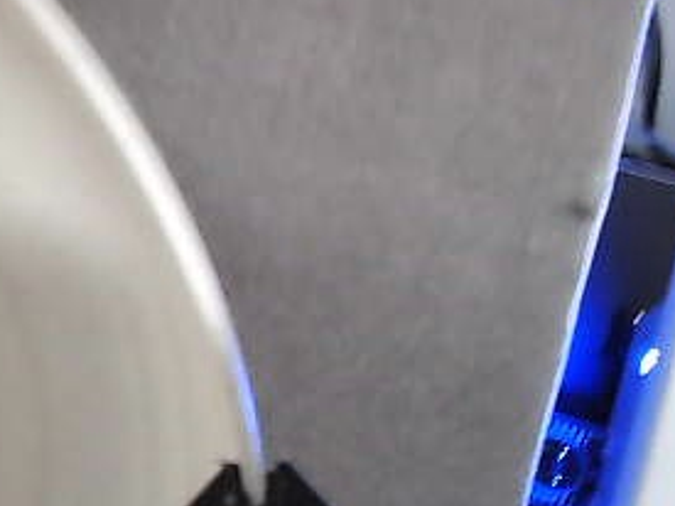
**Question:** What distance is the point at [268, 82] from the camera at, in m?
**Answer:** 0.334 metres

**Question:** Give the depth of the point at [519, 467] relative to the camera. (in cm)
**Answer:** 32.3 centimetres

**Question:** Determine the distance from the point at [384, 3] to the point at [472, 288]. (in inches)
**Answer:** 3.5 inches

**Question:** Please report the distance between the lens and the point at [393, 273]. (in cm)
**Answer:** 32.8 centimetres

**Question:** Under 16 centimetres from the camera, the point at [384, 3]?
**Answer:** no

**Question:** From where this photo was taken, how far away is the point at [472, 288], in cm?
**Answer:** 32.8 centimetres

